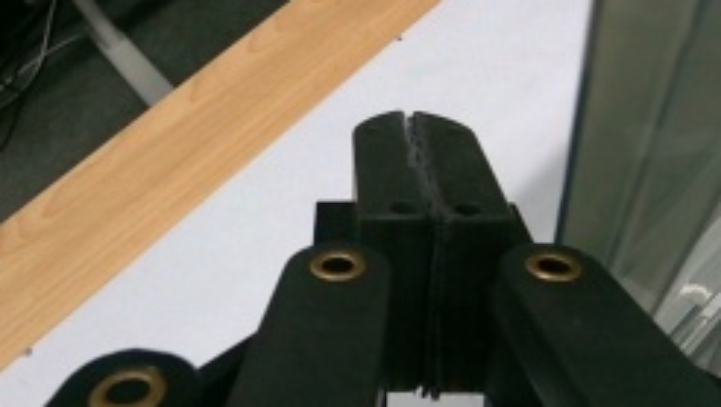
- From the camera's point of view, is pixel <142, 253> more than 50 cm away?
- no
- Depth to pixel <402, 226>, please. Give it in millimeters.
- 87 mm
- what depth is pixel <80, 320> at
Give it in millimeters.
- 245 mm
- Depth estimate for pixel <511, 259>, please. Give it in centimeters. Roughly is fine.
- 8 cm
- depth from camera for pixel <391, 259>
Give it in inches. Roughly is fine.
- 3 in
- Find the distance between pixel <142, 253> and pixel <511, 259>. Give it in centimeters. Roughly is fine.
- 21 cm
